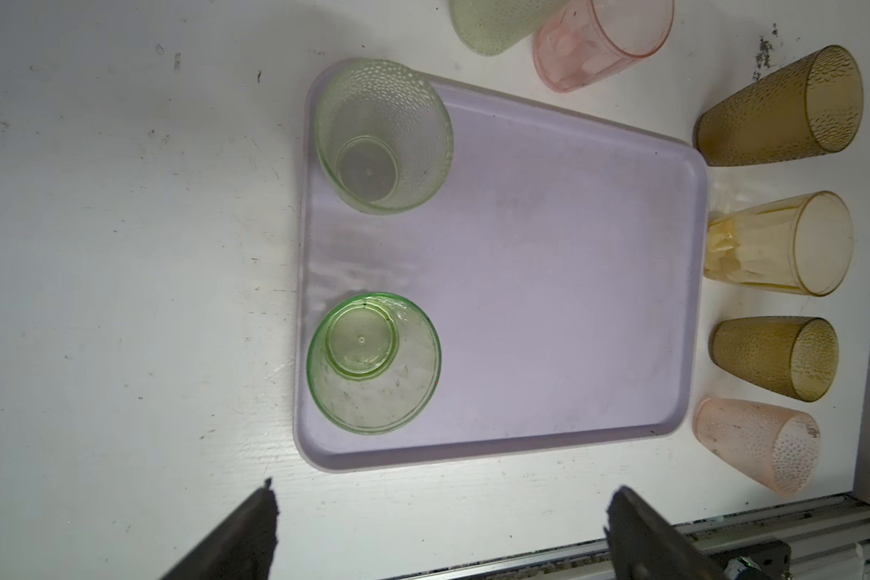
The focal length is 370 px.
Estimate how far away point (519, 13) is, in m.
0.233
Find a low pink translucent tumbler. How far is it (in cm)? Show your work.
Location: (759, 436)
Opposite edges: (739, 471), (775, 405)
Apparent size = sqrt((775 - 739)^2 + (471 - 405)^2) = 75 px
Physical size ≈ 6.6 cm
Depth = focal length * physical size / apparent size = 370 * 6.6 / 75 = 32.6 cm
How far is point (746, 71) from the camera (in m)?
0.393
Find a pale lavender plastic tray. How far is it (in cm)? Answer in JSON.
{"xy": [546, 260], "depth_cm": 32.2}
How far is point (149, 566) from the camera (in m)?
0.242
